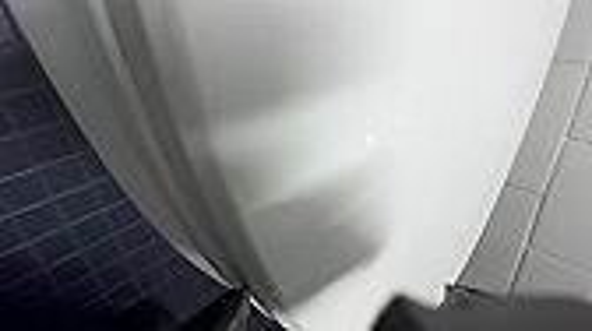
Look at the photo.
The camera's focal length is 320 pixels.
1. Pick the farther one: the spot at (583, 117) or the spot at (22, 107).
The spot at (22, 107).
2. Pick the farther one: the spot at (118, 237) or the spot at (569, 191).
The spot at (118, 237).
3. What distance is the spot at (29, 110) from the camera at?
41.8cm.
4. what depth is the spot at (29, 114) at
41.8cm.
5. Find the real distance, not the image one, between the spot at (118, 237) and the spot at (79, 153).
16.4cm.
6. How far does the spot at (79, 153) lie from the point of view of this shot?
47.1cm.
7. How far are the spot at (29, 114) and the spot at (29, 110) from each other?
0.5cm.
